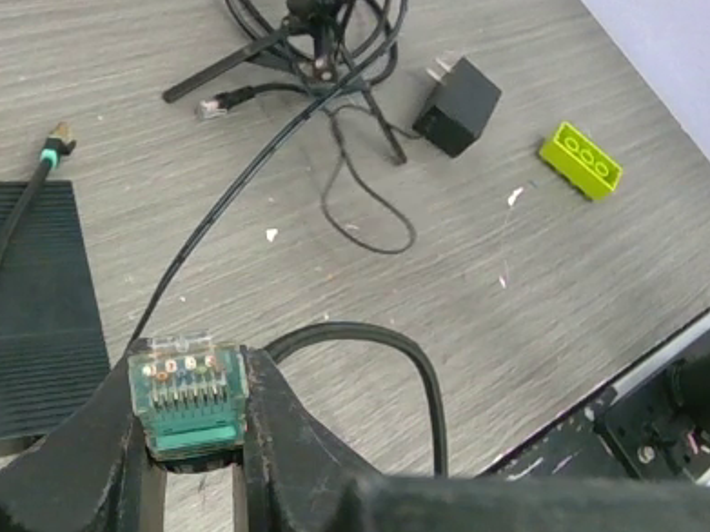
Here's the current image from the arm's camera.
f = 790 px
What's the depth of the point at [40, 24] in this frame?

0.483 meters

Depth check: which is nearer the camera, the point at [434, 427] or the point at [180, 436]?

the point at [180, 436]

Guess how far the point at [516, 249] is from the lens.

0.619 meters

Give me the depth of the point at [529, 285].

0.606 meters

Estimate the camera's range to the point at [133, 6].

0.533 meters

